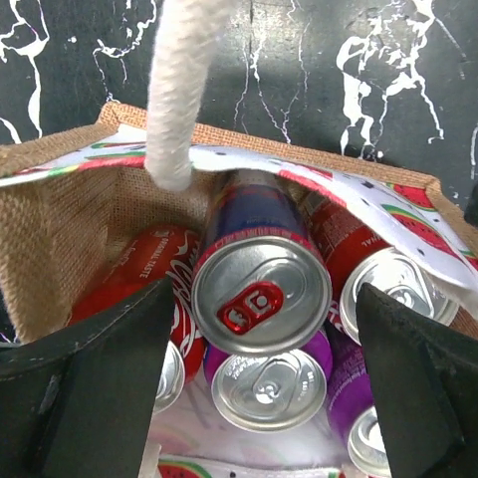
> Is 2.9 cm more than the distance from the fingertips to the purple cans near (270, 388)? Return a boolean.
False
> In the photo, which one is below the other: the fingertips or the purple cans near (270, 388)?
The purple cans near (270, 388)
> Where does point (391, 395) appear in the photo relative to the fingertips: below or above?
Below
